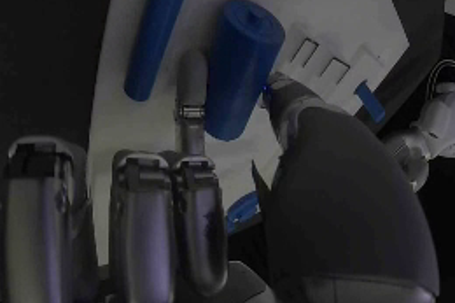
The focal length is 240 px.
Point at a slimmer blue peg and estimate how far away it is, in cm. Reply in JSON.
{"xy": [153, 34], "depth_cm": 8.7}
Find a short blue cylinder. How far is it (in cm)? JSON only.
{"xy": [237, 67], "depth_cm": 10.6}
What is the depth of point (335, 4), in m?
0.153
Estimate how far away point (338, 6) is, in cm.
15.6
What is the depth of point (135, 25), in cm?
9.6
